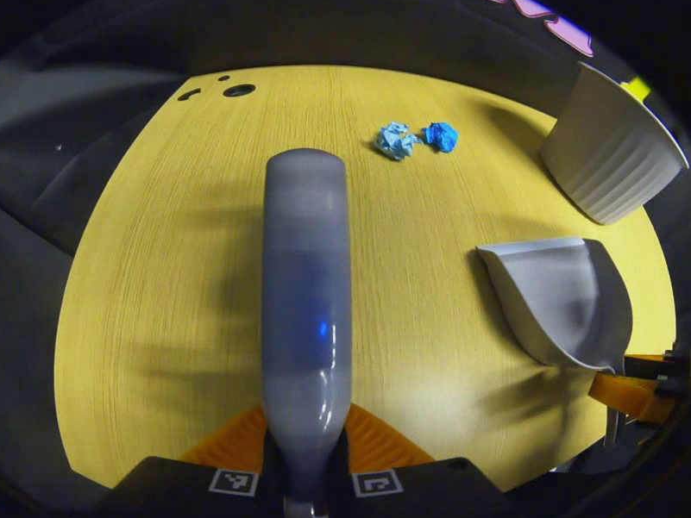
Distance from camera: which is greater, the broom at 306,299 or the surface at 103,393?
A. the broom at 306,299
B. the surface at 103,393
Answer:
B.
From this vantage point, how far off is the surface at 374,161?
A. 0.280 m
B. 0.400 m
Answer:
A.
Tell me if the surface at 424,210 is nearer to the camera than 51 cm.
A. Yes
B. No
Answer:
A.
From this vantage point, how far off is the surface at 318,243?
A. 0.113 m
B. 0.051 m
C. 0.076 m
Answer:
A.
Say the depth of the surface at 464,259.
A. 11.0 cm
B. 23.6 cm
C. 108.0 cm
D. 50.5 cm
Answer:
B.
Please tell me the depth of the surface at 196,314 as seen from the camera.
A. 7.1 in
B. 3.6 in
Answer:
A.
